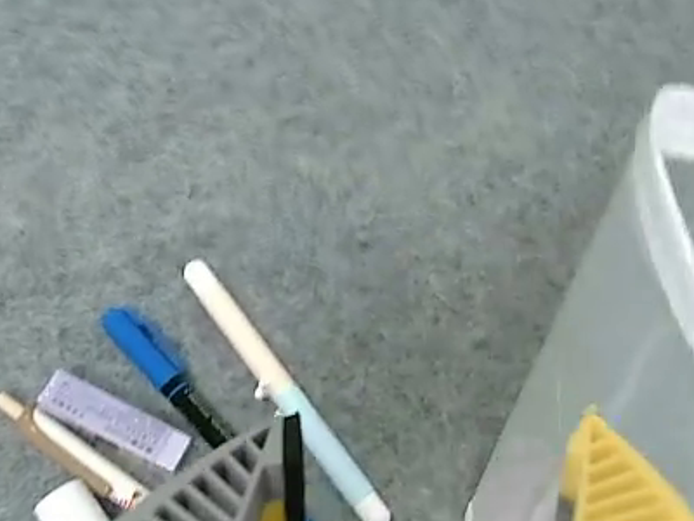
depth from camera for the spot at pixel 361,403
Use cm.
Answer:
The spot at pixel 361,403 sits about 34.9 cm away.
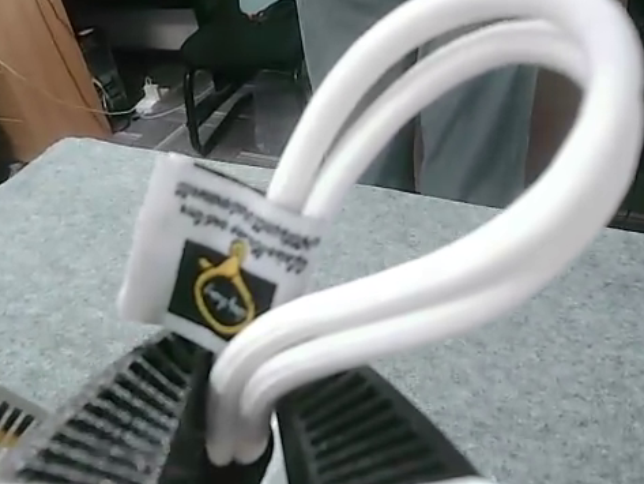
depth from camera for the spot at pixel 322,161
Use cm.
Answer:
The spot at pixel 322,161 sits about 10.6 cm away.
